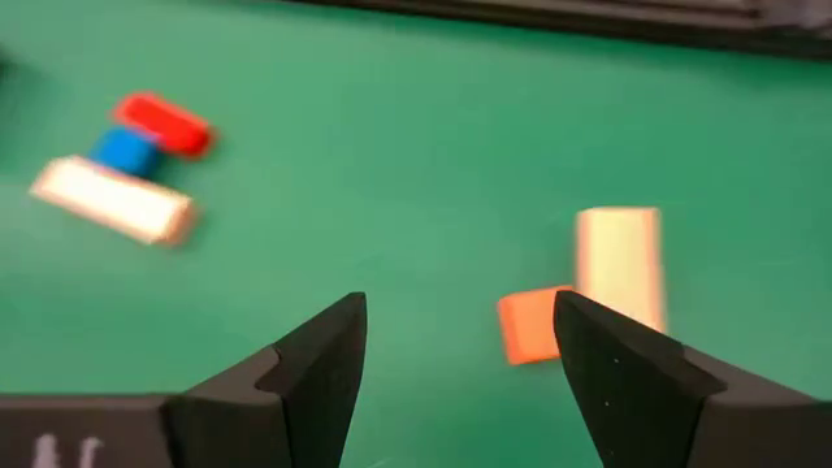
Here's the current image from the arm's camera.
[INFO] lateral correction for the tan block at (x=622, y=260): right: 3 in
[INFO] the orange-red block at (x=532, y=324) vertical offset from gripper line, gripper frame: down: 2 in
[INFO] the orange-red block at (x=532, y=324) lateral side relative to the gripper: right
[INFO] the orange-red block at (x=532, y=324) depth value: 8 in
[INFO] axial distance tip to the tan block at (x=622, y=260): 3 in
